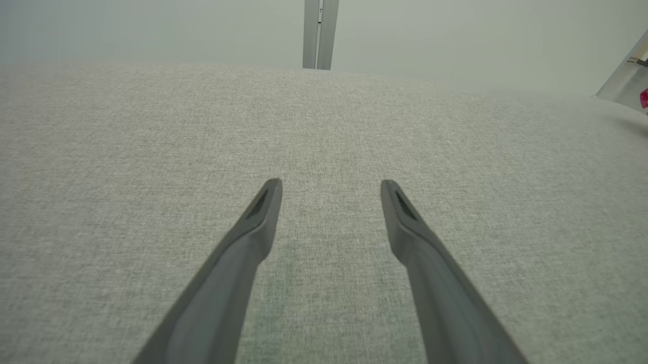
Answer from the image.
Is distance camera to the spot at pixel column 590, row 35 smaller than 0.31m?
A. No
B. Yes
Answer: A
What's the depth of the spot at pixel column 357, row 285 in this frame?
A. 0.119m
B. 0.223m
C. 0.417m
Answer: A
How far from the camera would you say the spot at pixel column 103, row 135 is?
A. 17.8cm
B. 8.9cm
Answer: A
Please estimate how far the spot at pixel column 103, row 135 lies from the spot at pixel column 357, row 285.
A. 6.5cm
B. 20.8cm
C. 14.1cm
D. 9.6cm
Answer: B
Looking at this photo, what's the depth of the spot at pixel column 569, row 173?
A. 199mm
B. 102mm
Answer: A
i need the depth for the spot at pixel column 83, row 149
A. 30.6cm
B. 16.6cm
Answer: B
